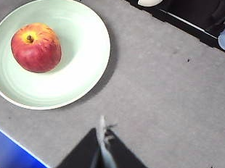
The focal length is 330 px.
Would the apple @ <36, 46> go between two walls 2 inches apart? (yes/no)
Answer:
no
If I'm looking through this camera, how far away is the plate @ <74, 57>, in inches?
Answer:
20.9 inches
